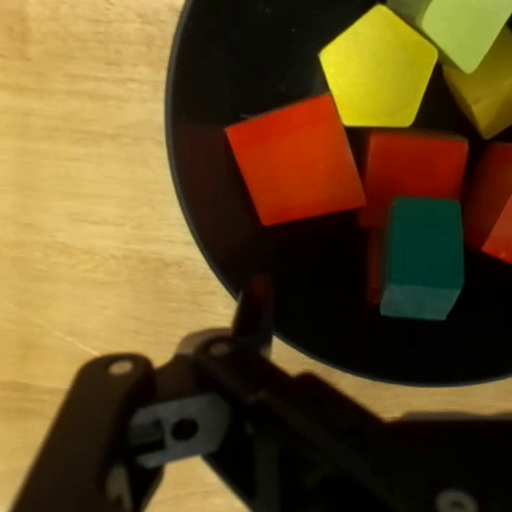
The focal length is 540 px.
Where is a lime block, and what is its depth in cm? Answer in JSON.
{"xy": [470, 18], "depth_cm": 17.4}
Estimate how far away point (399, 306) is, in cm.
18.4
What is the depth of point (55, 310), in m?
0.256
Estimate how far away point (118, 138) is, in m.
0.232
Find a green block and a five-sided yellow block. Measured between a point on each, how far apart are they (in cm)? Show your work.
Green block: pixel (422, 247), depth ≈ 17.8 cm
Five-sided yellow block: pixel (379, 70), depth ≈ 17.9 cm
Offset across the image ≈ 6.0 cm
Depth offset = 17.9 - 17.8 = 0.1 cm
Distance = sqrt(offset across the image^2 + depth offset^2) = sqrt(6.0^2 + 0.1^2) = 6.0 cm
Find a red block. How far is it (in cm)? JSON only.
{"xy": [416, 165], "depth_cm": 19.7}
